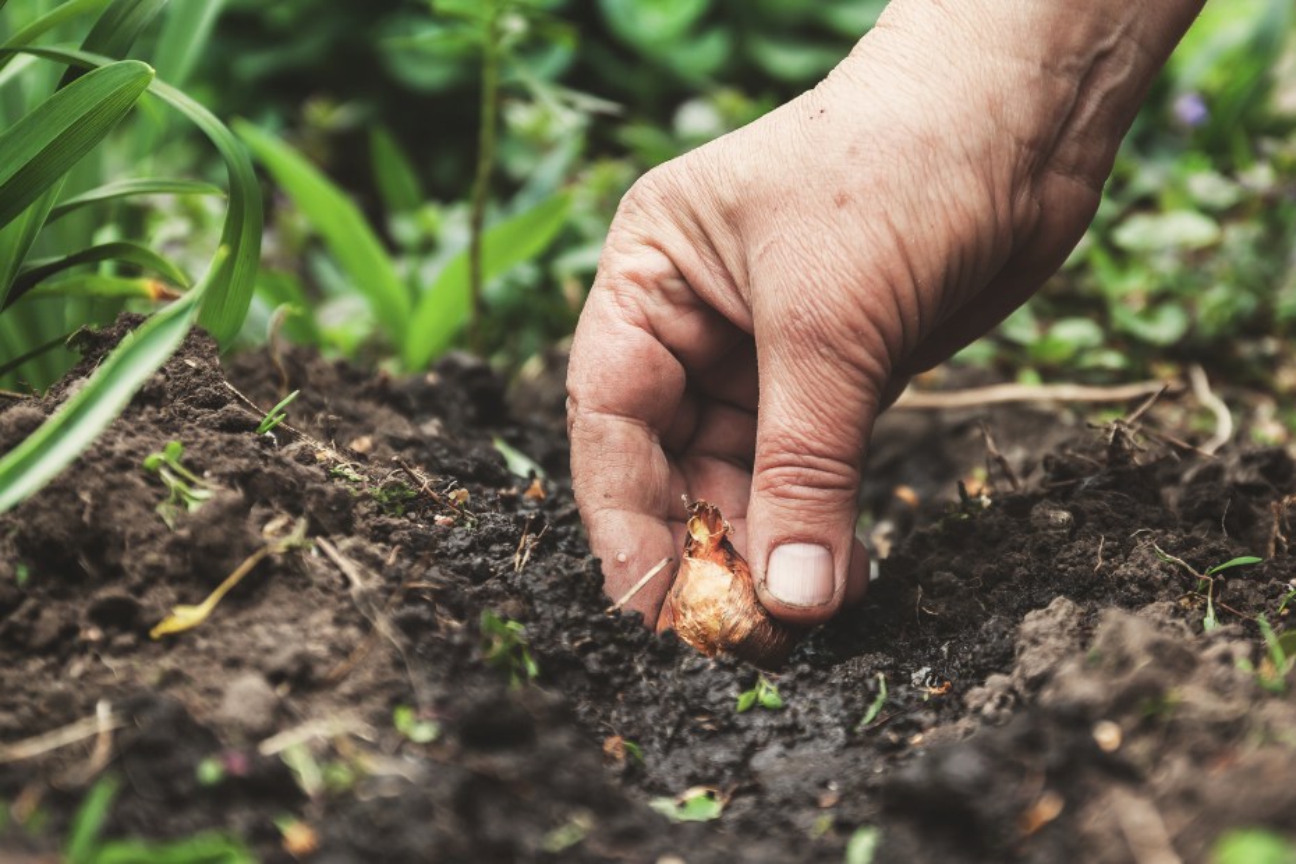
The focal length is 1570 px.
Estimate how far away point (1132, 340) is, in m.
0.384
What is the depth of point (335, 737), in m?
0.193
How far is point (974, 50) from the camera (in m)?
0.236
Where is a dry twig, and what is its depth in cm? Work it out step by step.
Pixel: (1022, 395)
Edges: (896, 400), (1167, 386)
Size in pixels = √((1167 - 896)² + (400 - 386)²) = 271 px
True size ≈ 6.0 cm
Distance = focal length × true size / size in pixels = 1570 × 6.0 / 271 = 34.8 cm
